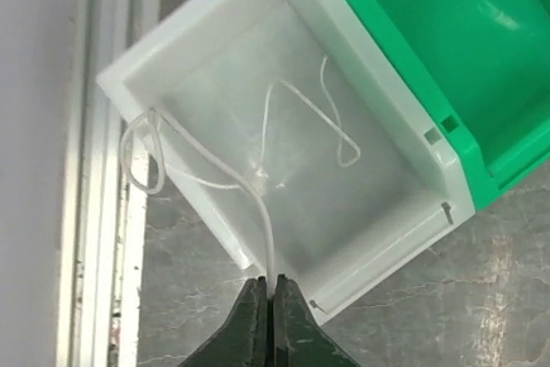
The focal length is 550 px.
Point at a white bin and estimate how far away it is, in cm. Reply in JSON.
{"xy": [249, 36], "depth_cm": 33.7}
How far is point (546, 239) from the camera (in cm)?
34.6
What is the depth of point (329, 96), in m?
0.340
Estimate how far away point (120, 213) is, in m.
0.377
